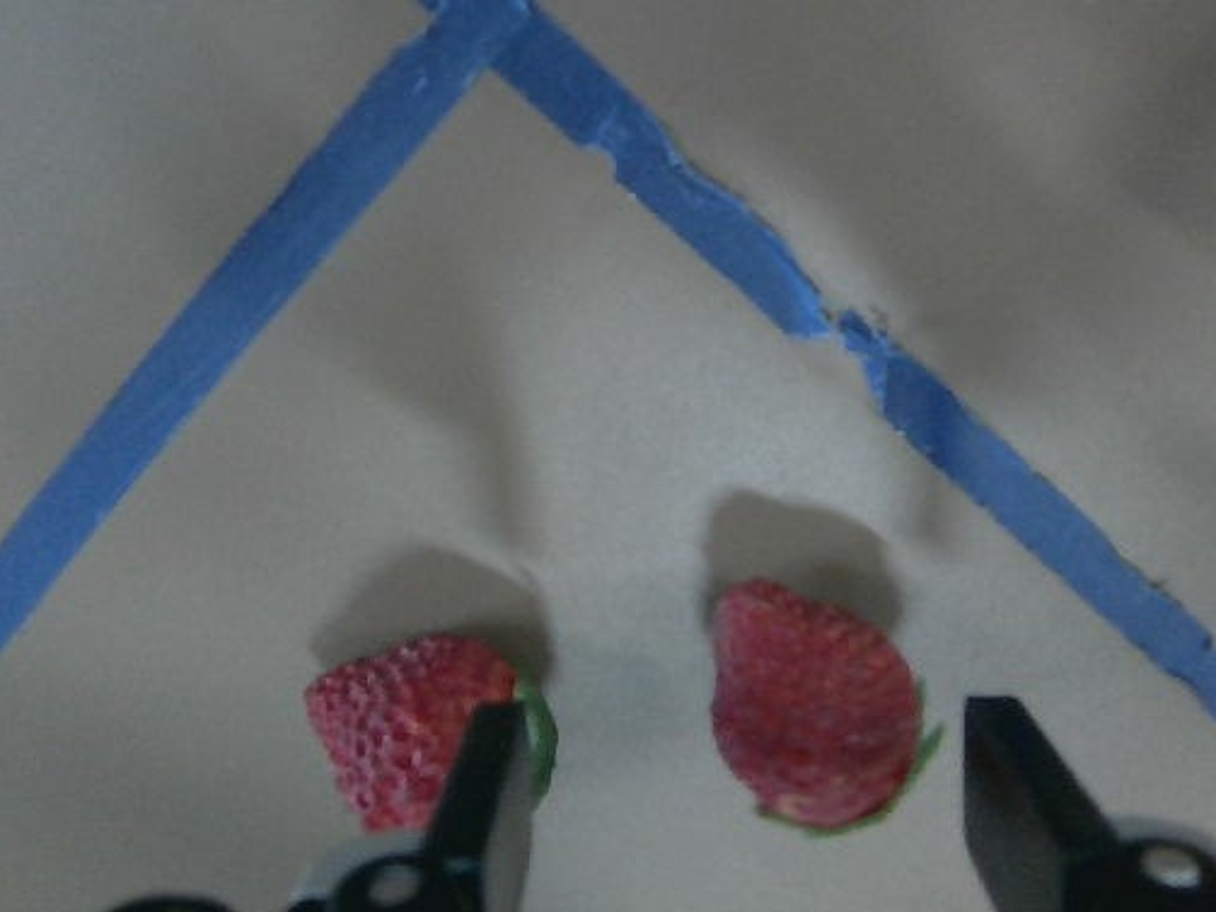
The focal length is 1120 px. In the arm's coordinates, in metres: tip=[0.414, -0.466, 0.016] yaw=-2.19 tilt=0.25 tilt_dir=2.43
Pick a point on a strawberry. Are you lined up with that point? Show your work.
Strawberry: pixel (818, 710)
Spot straight below the gripper: (744, 756)
Gap right in the picture ≈ 0.011 m
Gap up in the picture ≈ 0.008 m
Picture right, in the arm's axes = (cos(yaw), sin(yaw)) = (cos(-2.19), sin(-2.19)) = (-0.580, -0.814)
Picture up, in the arm's axes = (-sin(yaw), cos(yaw)) = (0.814, -0.580)
Move = gap right × picture right + gap up × picture up = 0.011 × (-0.580, -0.814) + 0.008 × (0.814, -0.580) = (0.000, -0.014) m
New position = tip + move = (0.414, -0.466) + (0.000, -0.014) = (0.414, -0.480) m
Length of the move = √(0.000² + (-0.014)²) = 0.014 m
Lined up (within 0.02 m)? 0.014 < 0.02, so yes
